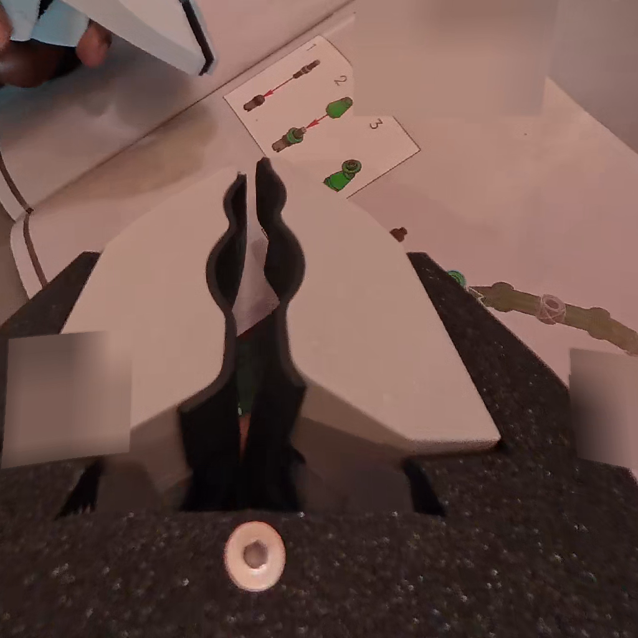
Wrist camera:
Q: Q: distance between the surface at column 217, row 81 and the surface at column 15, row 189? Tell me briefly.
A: roughly 87 mm
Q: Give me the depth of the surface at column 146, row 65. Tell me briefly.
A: Around 175 mm.
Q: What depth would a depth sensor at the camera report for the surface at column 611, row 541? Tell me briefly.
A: That's 65 mm.
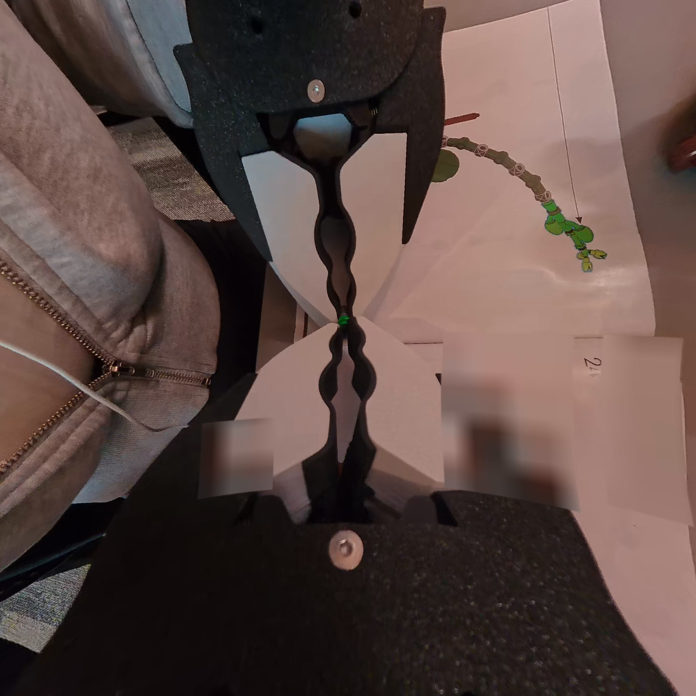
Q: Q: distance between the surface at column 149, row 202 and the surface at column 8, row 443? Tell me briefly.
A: roughly 160 mm
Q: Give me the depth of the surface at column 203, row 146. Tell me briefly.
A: Around 109 mm.
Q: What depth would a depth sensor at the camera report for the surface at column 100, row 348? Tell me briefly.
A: That's 165 mm.
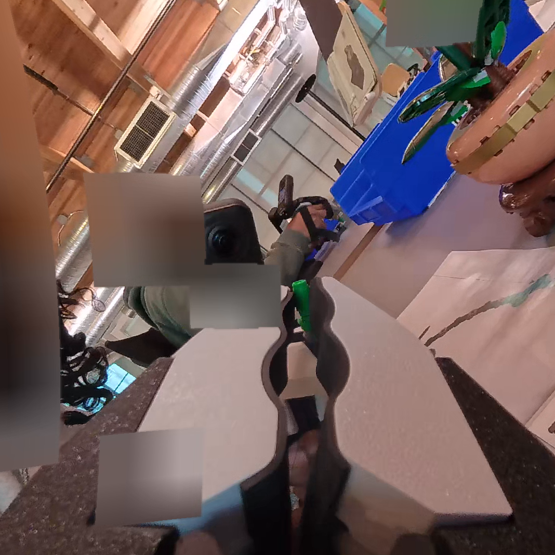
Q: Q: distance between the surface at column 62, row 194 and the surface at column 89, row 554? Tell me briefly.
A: roughly 5292 mm
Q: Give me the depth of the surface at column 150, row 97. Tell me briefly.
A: Around 4461 mm.
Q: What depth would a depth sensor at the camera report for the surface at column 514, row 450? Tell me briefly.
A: That's 67 mm.
